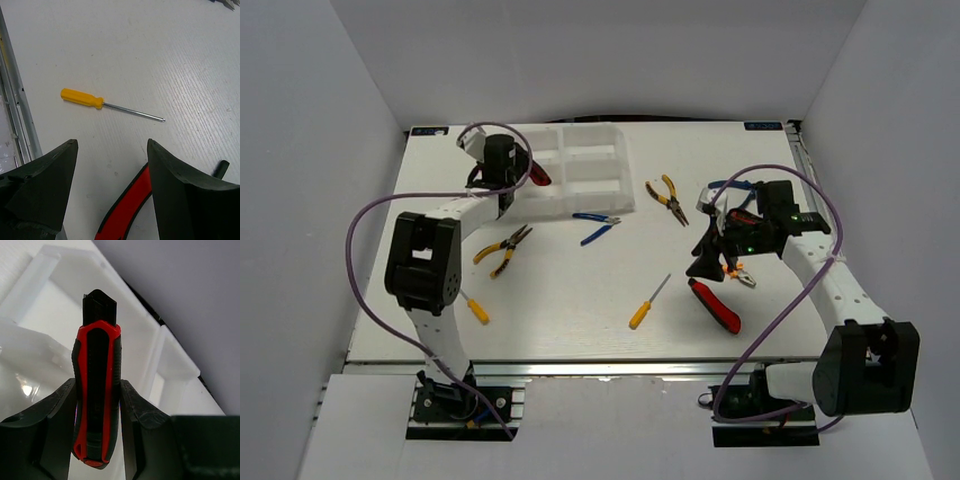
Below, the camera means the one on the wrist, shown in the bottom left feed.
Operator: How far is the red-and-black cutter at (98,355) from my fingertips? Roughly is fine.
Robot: 3 cm.
